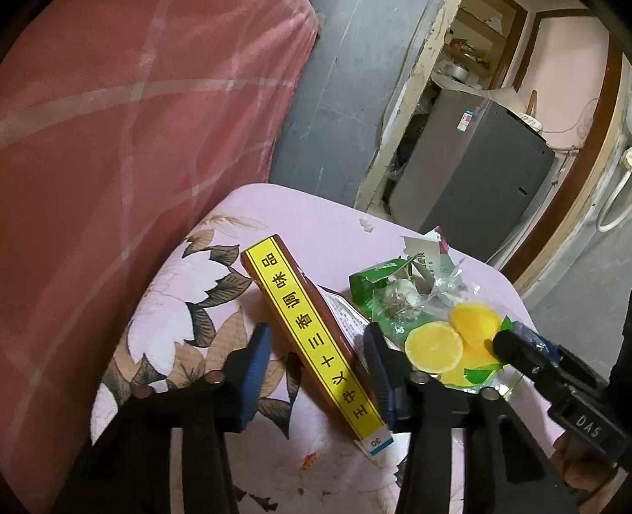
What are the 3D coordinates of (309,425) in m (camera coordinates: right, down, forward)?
(-0.004, 0.088, 0.110)

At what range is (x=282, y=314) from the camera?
0.115 meters

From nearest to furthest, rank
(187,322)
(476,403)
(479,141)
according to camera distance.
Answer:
(476,403) → (187,322) → (479,141)

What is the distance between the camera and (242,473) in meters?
0.080

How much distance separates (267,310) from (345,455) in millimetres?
103

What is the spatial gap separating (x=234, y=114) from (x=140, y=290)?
167 mm

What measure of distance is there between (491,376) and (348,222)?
214mm

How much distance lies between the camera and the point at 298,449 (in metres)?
0.098

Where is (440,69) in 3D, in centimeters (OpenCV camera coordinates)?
(85.2, -130.0, 120.7)

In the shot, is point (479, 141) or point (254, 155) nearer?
point (254, 155)

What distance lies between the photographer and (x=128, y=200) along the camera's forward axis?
4.04 inches

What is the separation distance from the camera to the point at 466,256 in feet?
1.078

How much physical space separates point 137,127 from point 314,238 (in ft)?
0.594

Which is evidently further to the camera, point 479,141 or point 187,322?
point 479,141

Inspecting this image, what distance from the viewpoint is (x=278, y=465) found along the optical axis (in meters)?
0.088

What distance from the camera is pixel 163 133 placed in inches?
4.30

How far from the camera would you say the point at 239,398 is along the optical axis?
0.227 ft

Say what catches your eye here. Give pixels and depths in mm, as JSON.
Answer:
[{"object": "yellow lettered strip", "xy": [314, 333], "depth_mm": 115}, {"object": "pink floral table", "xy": [171, 317], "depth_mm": 130}]
